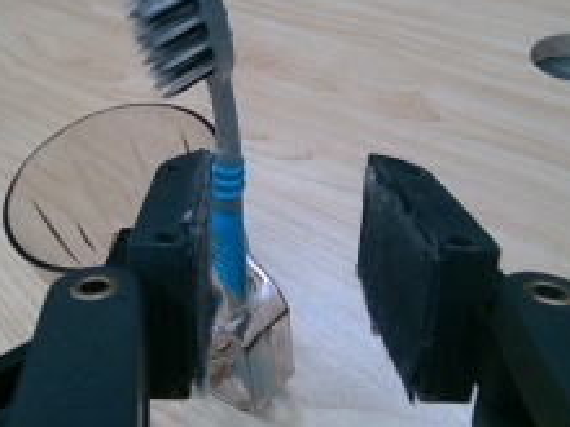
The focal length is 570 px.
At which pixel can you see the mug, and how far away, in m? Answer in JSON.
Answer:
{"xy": [84, 174], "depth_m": 0.215}

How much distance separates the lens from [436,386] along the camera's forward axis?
0.08 metres

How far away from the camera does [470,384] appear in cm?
8.3

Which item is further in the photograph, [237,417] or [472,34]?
[472,34]

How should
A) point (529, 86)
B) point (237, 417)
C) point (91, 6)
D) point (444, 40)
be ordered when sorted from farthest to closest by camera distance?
point (91, 6)
point (444, 40)
point (529, 86)
point (237, 417)

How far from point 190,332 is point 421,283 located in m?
0.03

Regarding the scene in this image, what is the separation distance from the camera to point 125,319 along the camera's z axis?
0.211ft

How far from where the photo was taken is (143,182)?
23.7 centimetres

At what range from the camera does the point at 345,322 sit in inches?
10.00

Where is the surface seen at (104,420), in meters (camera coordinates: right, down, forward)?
(-0.016, 0.019, 0.051)

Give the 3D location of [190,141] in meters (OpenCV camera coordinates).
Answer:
(-0.037, -0.028, 0.214)

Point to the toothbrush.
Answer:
(221, 174)

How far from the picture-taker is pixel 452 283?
7.7cm

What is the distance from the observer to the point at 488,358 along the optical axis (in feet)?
0.25

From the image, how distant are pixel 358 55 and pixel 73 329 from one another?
346mm

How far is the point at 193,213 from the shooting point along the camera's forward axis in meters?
0.08

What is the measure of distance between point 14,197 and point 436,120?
235 mm

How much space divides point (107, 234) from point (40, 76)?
0.776ft

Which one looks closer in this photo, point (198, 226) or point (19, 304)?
point (198, 226)
